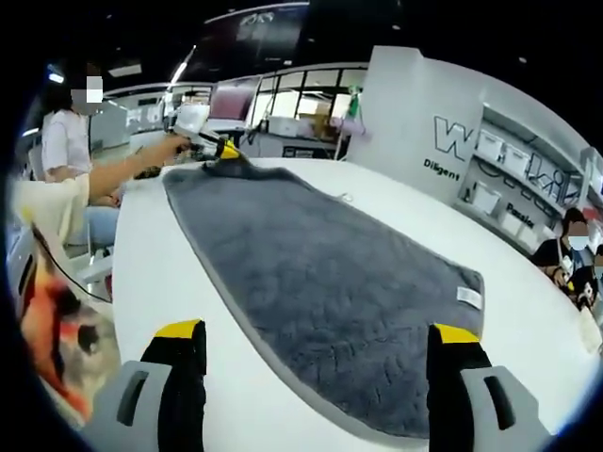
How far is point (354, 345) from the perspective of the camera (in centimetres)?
15.7

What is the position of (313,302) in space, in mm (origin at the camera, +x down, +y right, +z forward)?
(68, 0, 194)

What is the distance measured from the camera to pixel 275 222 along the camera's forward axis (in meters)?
0.317

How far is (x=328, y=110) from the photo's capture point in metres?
3.489

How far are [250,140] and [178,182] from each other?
244.4 cm

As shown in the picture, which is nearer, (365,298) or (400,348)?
(400,348)

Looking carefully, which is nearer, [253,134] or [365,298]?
[365,298]

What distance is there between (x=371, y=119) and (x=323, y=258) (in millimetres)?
2833

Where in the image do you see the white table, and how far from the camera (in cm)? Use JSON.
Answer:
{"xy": [160, 272], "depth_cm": 17.6}

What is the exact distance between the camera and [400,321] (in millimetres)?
187

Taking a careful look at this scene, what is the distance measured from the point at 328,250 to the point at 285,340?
153 millimetres

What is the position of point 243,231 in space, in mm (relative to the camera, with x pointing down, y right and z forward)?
(-6, -101, 278)

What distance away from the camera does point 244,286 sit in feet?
0.629

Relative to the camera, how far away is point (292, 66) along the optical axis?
3.495m

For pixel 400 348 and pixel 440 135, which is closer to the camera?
pixel 400 348

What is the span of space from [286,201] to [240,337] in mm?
302

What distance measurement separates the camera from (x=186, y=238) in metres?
0.239

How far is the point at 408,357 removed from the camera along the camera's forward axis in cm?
14.7
